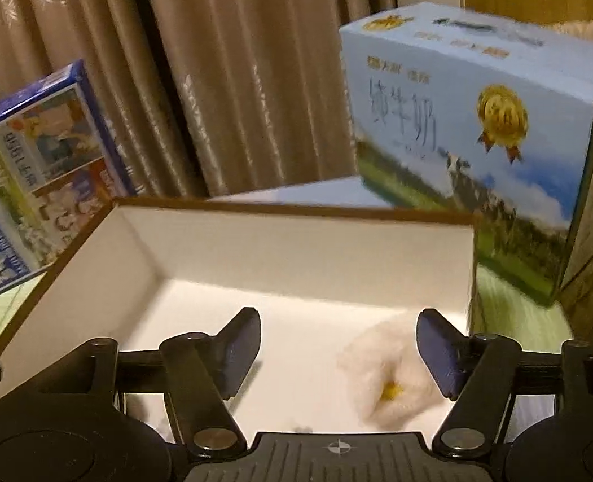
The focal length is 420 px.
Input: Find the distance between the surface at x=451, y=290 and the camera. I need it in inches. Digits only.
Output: 12.6
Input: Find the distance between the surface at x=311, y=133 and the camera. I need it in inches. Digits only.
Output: 59.0
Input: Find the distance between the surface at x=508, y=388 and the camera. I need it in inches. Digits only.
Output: 2.8
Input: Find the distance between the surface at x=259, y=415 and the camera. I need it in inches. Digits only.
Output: 12.6
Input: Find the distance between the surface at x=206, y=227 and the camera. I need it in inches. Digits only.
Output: 14.6
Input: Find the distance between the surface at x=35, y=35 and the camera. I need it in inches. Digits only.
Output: 48.7
